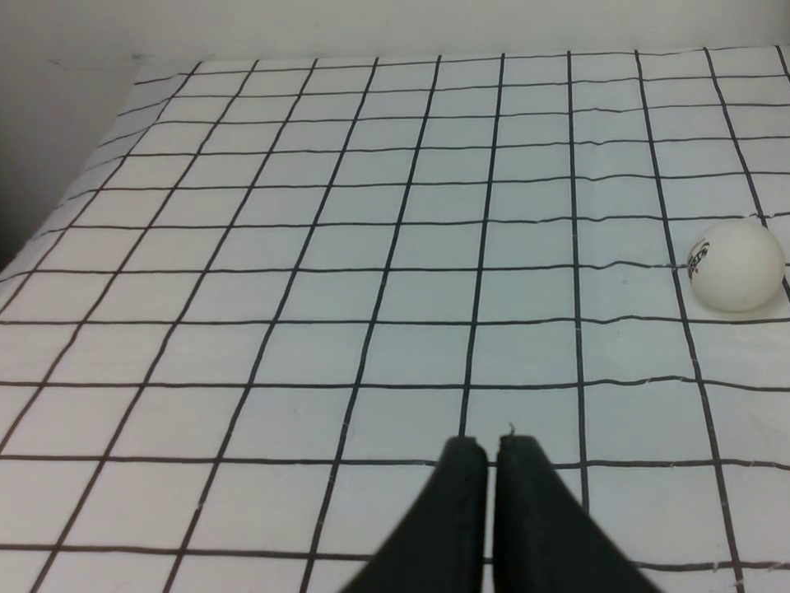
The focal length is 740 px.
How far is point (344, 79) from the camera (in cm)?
51.9
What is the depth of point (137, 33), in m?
0.543
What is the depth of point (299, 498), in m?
0.278
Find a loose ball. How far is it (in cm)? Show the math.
Pixel: (736, 264)
Edge pixels: (724, 220), (748, 311)
Apparent span = √((748 - 724)² + (311 - 220)²) = 94 px
Physical span ≈ 4.1 cm
Depth = focal length · physical span / apparent span = 740 · 4.1 / 94 = 32.3 cm
